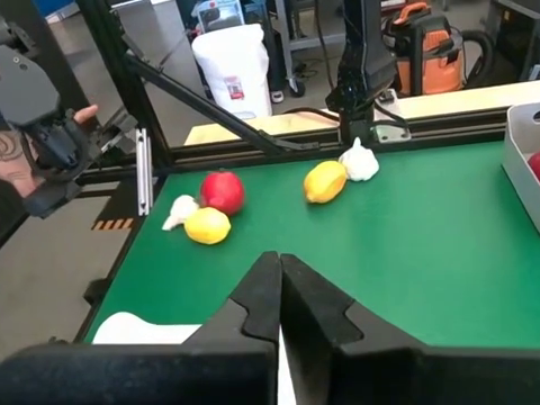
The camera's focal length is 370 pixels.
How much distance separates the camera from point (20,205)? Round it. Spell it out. Two hundred twenty-six centimetres
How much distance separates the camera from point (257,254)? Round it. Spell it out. Fifty centimetres
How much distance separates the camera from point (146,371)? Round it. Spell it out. Three centimetres
